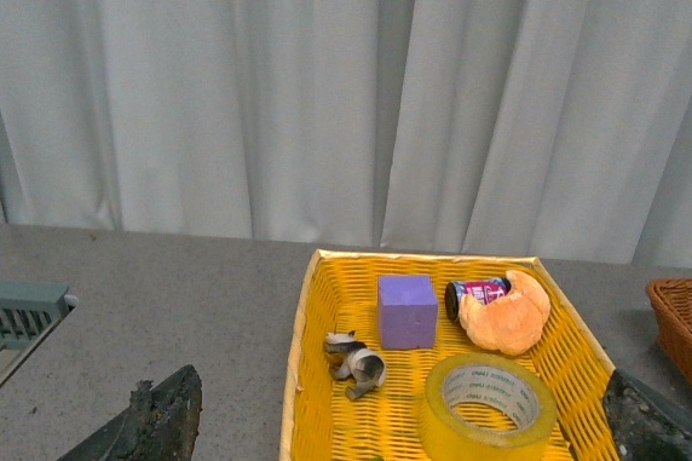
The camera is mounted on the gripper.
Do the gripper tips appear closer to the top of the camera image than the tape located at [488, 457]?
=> Yes
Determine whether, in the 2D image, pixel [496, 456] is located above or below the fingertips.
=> Below
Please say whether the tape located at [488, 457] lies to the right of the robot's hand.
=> Yes
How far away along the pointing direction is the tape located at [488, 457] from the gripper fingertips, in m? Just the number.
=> 0.178
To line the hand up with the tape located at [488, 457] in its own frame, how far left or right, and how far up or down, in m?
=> 0.093 right, 0.224 down
